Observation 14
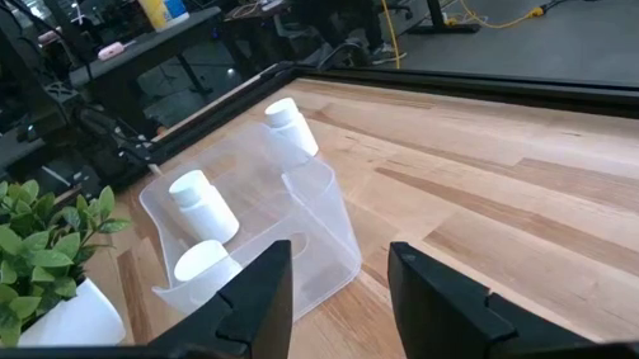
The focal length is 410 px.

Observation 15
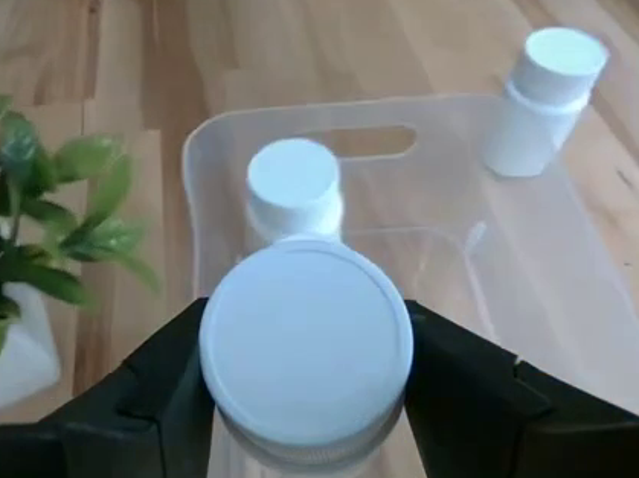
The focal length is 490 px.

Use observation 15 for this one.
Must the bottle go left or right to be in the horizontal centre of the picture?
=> left
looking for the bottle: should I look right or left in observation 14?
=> left
